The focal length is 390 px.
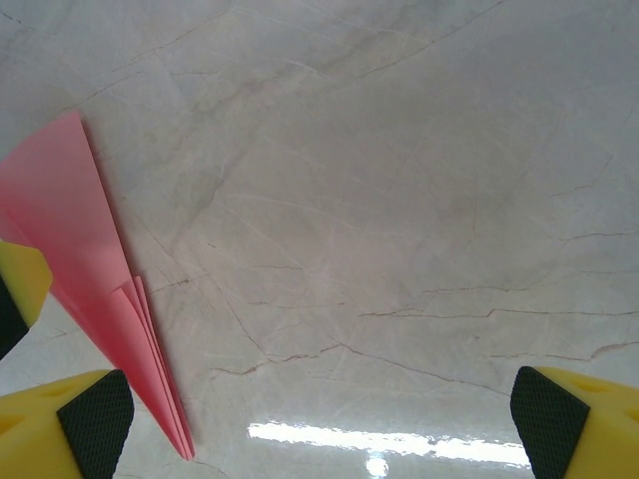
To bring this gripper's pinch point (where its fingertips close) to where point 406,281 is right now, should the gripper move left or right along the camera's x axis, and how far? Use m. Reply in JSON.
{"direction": "right", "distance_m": 0.035}

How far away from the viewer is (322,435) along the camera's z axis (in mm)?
171

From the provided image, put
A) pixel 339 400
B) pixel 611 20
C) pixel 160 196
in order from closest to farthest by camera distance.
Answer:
pixel 611 20 → pixel 339 400 → pixel 160 196

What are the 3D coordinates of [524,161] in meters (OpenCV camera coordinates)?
(0.075, -0.028, 0.139)

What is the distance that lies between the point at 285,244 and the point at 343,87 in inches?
2.80

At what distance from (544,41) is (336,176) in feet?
0.287

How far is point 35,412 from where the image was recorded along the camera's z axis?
69 millimetres

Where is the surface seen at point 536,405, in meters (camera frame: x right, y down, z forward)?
(0.048, 0.035, 0.083)

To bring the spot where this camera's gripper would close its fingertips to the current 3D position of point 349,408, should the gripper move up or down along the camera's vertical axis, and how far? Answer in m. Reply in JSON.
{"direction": "down", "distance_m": 0.036}

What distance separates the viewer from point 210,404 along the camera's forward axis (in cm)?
19.2

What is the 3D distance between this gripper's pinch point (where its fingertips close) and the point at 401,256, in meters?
0.077

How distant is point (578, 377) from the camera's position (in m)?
0.081

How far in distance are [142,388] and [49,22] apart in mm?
213

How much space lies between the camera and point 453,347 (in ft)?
0.492

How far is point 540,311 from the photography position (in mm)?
139

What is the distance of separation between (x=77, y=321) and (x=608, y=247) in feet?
0.842

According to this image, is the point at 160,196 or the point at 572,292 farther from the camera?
the point at 160,196

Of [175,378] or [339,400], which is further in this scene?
[175,378]

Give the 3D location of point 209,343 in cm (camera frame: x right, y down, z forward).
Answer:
(-5.1, 5.0, 19.1)

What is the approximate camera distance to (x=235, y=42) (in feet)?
0.588

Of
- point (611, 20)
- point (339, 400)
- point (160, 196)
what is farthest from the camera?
point (160, 196)

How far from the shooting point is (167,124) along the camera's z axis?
195mm

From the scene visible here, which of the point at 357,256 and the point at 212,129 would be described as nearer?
the point at 357,256

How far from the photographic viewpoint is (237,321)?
0.185m

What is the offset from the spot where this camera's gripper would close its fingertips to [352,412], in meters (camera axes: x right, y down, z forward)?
(0.015, 0.038, 0.073)

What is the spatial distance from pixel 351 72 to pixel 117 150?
0.131m

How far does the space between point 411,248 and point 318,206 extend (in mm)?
43
